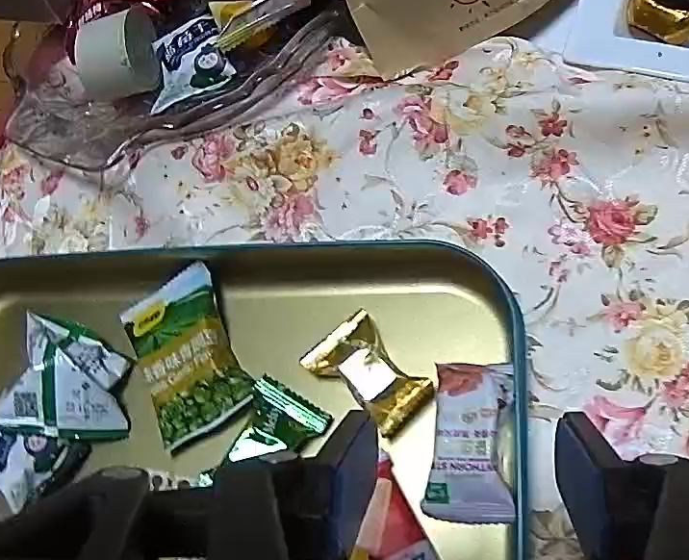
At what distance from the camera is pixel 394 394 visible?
283 millimetres

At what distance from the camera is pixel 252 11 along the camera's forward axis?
34.8 cm

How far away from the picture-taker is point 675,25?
0.299m

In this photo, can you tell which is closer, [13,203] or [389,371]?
[389,371]

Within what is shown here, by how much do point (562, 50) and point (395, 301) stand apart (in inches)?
5.90

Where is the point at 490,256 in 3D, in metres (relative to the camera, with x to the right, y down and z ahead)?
(0.063, -0.010, 0.305)

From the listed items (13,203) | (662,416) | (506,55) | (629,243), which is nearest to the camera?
(662,416)

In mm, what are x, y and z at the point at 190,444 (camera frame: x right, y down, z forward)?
(-71, 73, 312)

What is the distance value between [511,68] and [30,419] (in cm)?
28.0

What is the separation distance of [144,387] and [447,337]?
146 mm

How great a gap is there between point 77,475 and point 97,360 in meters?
0.057

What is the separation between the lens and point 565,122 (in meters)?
0.295

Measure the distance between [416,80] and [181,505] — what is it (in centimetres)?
29.7

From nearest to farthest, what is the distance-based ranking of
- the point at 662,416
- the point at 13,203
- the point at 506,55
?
the point at 662,416 → the point at 506,55 → the point at 13,203

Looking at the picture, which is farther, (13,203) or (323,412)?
(13,203)

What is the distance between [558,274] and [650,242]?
42mm

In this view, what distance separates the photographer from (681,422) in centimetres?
25.3

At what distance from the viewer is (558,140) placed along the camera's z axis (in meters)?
0.301

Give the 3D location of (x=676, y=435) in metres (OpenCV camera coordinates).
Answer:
(0.126, 0.062, 0.252)

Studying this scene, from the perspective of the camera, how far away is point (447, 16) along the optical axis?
0.327 m

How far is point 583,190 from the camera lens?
11.86 inches

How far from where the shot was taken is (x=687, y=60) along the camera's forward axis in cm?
29.2

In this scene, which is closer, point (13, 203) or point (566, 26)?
point (566, 26)
